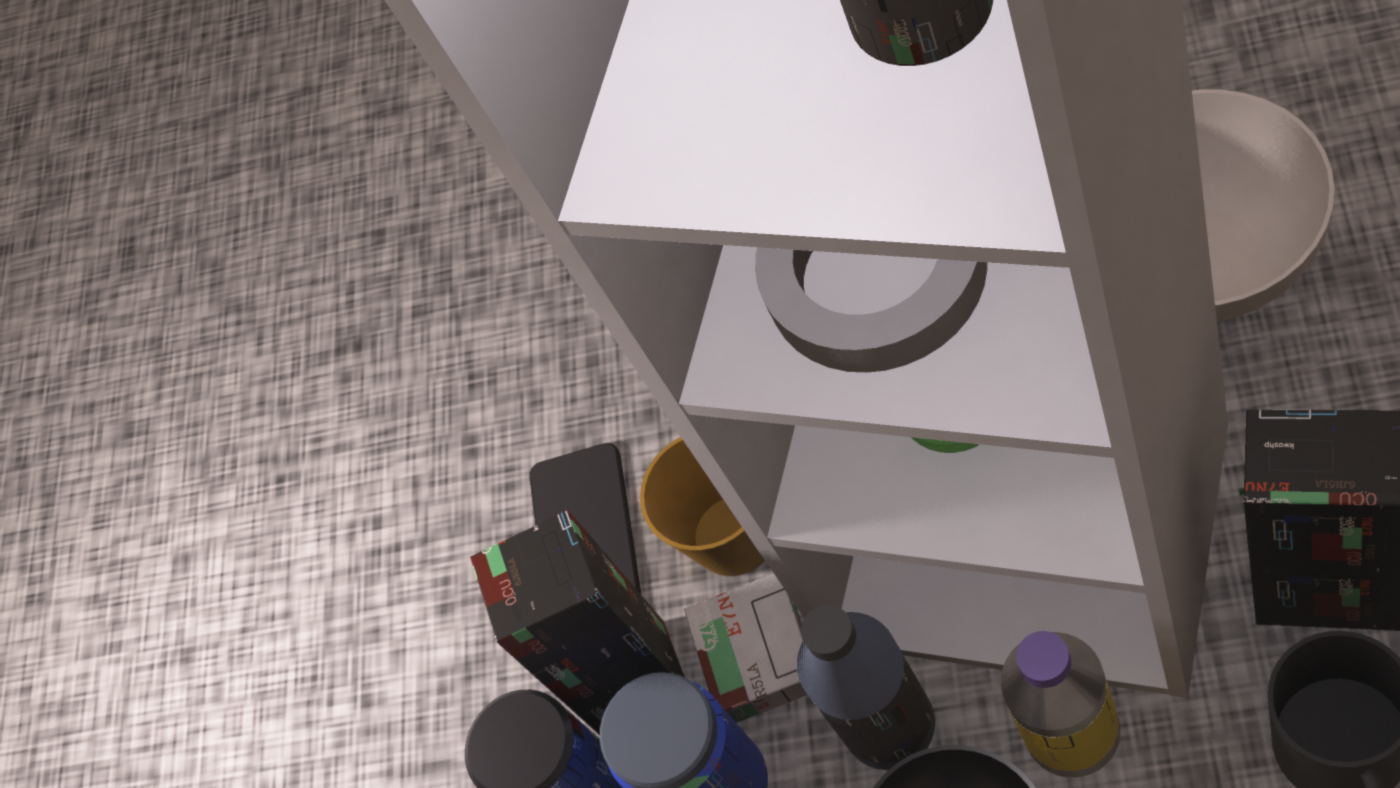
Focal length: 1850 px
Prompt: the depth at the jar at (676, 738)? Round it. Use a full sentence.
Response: Relative to the camera, the jar at (676, 738) sits at a depth of 1.1 metres.

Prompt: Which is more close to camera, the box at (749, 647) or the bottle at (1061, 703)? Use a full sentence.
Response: In the comparison between the box at (749, 647) and the bottle at (1061, 703), the closer to the camera is the bottle.

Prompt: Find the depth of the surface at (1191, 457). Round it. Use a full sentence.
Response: The range from the camera to the surface at (1191, 457) is 1.1 metres.

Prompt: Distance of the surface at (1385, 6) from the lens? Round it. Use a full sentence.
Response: In this image, the depth of the surface at (1385, 6) is roughly 1.4 metres.

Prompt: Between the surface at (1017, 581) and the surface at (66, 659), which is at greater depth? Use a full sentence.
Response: Comparing how far the surface at (1017, 581) and the surface at (66, 659) are from the camera, the farther is the surface at (66, 659).

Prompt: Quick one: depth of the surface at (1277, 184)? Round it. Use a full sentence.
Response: By my estimate, the surface at (1277, 184) is 1.3 metres from the camera.

